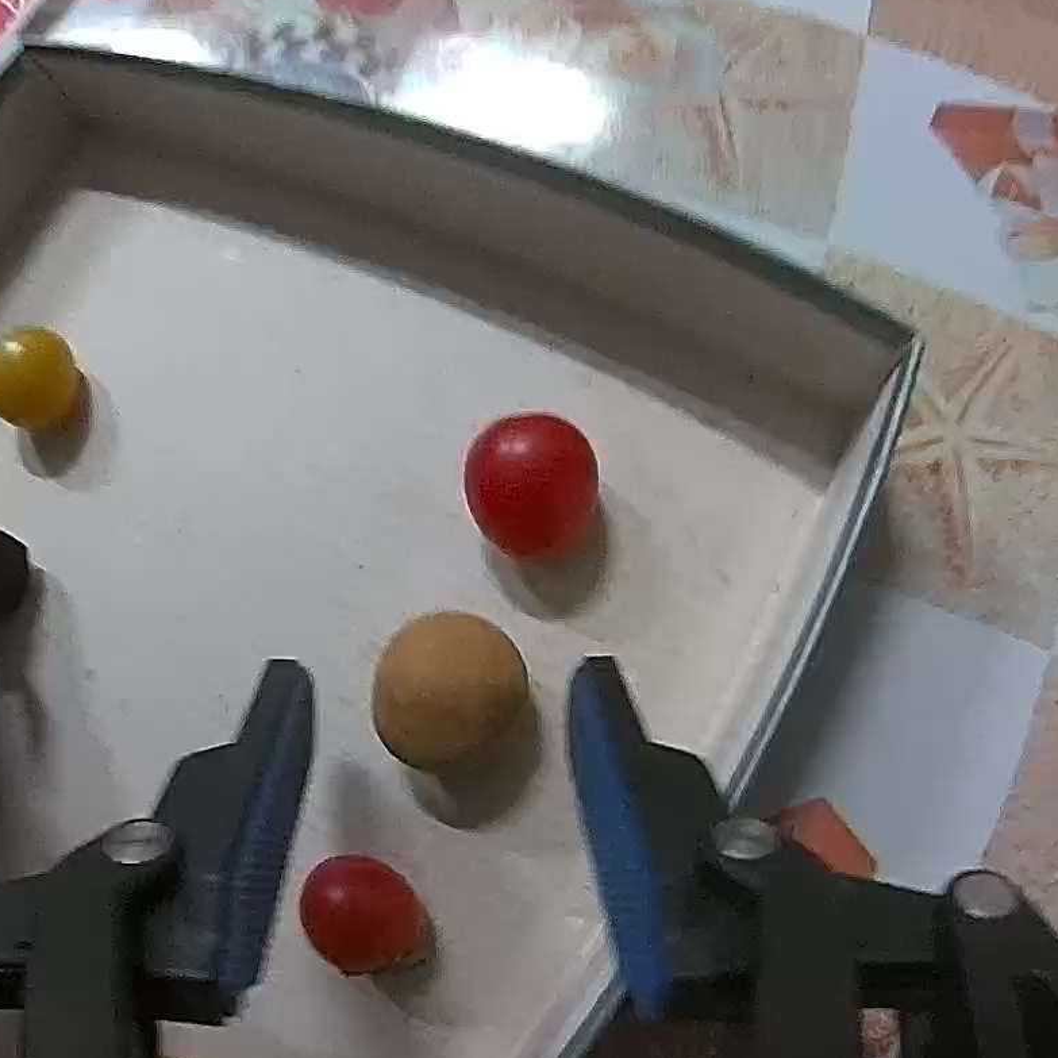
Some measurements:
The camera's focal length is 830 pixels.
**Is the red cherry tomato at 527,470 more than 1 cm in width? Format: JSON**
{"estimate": true}

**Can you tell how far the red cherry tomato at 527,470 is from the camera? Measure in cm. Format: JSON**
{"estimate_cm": 12.9}

